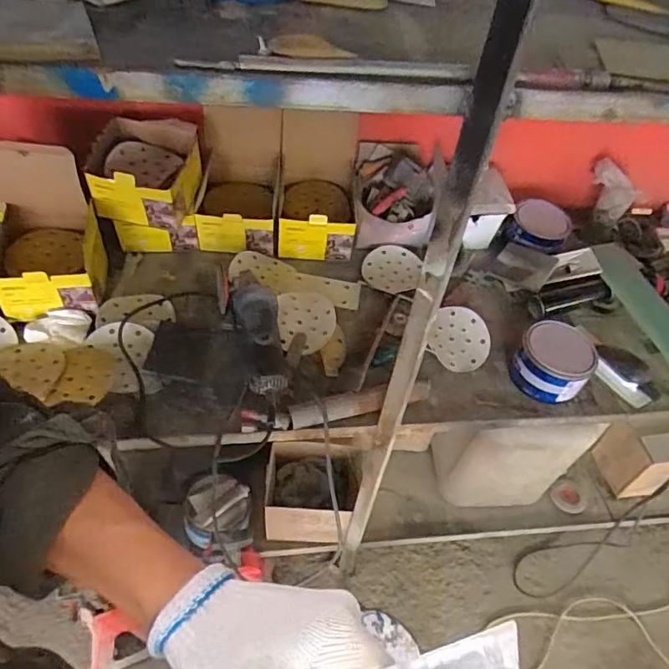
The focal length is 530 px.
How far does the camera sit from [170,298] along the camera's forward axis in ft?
3.417

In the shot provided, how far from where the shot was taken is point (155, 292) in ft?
3.461

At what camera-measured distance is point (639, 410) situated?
97.8 cm

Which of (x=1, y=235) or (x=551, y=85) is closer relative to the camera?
(x=551, y=85)

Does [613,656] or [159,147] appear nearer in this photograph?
[159,147]

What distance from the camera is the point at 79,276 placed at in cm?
91.0

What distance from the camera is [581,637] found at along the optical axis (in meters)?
1.340

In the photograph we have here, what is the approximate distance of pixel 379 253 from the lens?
1.167 metres

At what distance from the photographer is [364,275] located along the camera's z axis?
3.732 ft

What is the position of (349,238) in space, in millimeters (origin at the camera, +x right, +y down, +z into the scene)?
(32, -200, 1114)

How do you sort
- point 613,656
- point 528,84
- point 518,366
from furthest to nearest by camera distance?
1. point 613,656
2. point 518,366
3. point 528,84

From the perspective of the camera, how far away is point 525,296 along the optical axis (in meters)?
1.124

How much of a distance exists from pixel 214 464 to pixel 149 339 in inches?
16.86

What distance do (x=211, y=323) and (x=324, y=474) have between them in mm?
481

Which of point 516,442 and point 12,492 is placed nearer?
point 12,492

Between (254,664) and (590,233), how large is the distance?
1330mm

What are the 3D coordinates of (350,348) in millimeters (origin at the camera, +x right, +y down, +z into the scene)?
(30, 25, 976)

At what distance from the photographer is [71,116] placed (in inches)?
40.74

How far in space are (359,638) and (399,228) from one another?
3.141 ft

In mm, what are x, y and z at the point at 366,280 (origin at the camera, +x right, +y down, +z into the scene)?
(69, -115, 1133)

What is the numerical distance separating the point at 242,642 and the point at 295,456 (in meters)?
1.054

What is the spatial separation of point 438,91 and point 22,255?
0.785 m

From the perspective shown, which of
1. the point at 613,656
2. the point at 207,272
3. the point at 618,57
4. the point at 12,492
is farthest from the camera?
the point at 613,656
